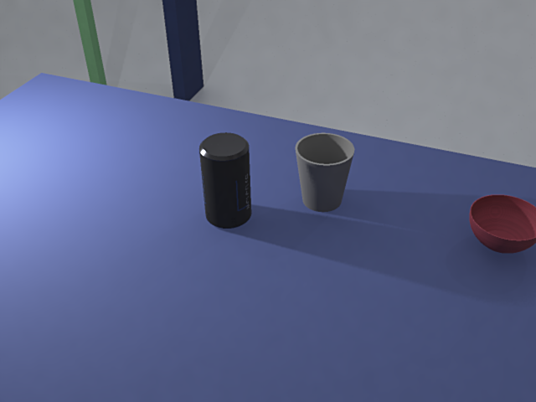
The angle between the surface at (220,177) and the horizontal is 90 degrees.
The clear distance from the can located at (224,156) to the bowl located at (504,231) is 0.30 metres.
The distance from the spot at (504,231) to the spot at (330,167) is 0.26 metres.
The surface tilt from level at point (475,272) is 0 degrees.
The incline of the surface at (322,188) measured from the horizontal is 82 degrees.
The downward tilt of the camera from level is 38 degrees.
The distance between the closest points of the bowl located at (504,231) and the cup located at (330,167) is 0.17 metres.
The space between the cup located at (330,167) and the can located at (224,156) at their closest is 0.07 metres.
